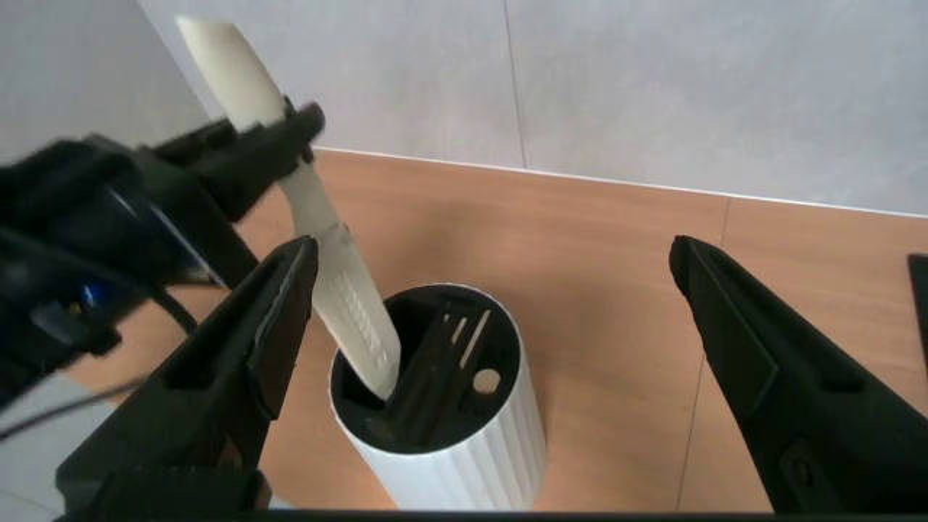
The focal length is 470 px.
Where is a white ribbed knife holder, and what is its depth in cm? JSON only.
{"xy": [450, 441], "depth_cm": 30.5}
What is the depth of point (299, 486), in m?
0.508
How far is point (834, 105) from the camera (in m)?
0.548
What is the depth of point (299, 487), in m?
0.507
